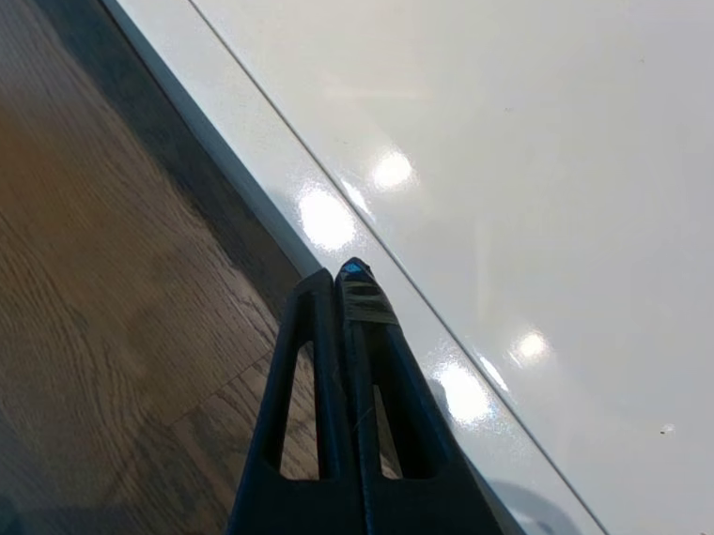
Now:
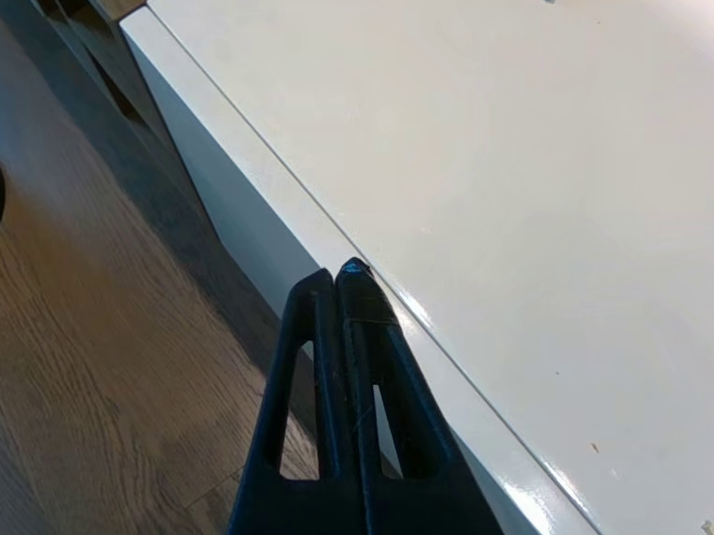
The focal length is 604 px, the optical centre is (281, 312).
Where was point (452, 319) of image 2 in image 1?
[515, 343]
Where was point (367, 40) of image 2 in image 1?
out of view
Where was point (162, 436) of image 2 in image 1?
[137, 350]
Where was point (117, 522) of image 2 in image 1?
[95, 441]
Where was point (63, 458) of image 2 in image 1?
[29, 375]
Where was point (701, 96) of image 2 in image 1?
out of view
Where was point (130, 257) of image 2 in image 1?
[84, 139]
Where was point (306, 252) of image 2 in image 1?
[297, 230]
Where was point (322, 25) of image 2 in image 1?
out of view
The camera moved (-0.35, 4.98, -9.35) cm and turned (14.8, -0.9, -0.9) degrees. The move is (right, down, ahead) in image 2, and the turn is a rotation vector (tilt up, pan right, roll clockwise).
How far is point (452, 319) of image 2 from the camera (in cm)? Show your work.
Same point in image 1: (515, 343)
Lens distortion: small
Corrected for the turn = (515, 343) rotated by (-14.8, 0.9, 0.9) degrees = (536, 510)
Disparity in y = 510 - 319 = 191 px
Pixels from centre = 510 - 312 = 198 px
Depth = (focal length * move down - pixels from centre * move ahead) / disparity = (604 * 4.98 - 198 * (-9.35)) / 191 = (3007.92 - (-1851.3)) / 191 = 4859.22 / 191 = 25.4 cm
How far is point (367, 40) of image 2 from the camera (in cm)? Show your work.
Same point in image 1: out of view, so can't triangulate
Estimated depth ≈ 29.9 cm
